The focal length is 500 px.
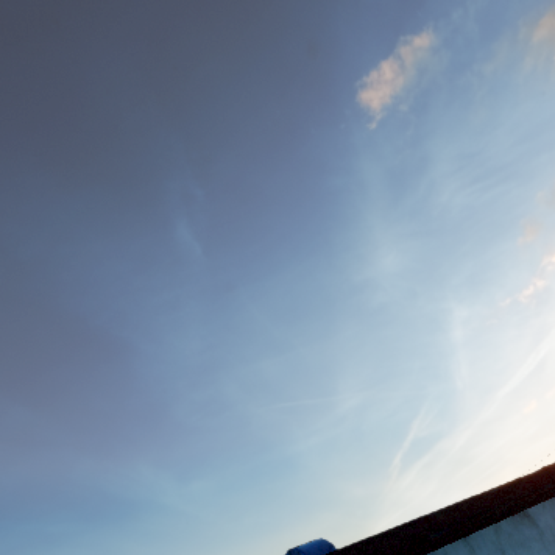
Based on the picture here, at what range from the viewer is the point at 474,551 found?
12.2 feet

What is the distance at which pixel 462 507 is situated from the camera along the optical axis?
386 cm

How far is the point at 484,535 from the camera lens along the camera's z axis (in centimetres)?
383

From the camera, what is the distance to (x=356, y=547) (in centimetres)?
343

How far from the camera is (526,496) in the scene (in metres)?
4.10

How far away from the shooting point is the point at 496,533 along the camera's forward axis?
3866 mm

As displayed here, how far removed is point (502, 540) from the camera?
151 inches
